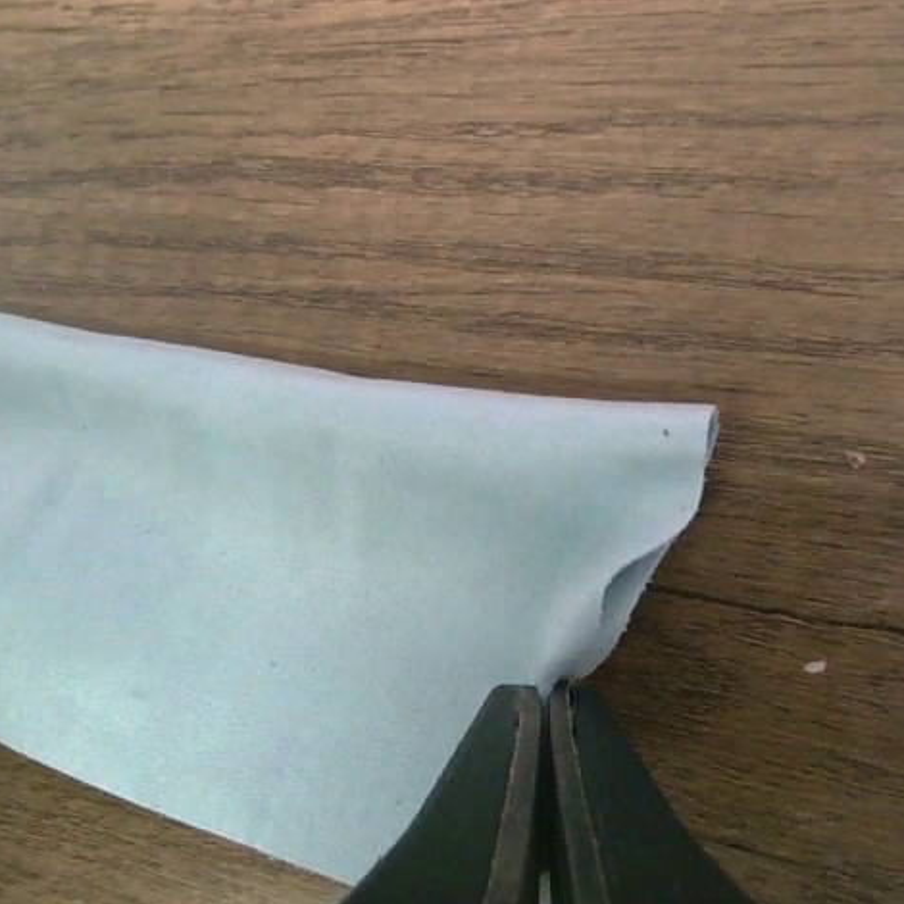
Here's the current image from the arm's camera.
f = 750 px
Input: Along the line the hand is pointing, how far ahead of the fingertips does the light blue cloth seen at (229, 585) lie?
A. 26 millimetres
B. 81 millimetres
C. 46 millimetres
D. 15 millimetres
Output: A
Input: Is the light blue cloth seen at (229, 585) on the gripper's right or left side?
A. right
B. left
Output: B
